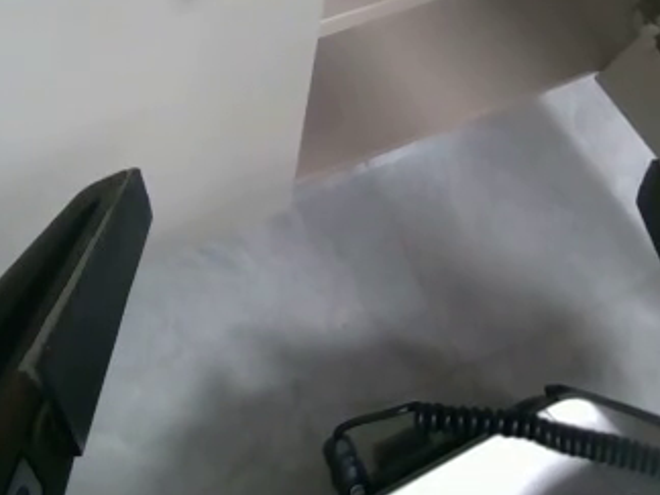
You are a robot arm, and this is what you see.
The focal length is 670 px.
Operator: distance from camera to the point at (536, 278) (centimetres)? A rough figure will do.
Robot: 78 cm
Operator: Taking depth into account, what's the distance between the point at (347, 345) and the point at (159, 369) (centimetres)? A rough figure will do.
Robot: 20 cm
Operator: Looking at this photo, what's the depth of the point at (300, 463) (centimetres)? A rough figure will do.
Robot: 72 cm
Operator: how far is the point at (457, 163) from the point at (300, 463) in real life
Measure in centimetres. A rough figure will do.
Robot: 38 cm
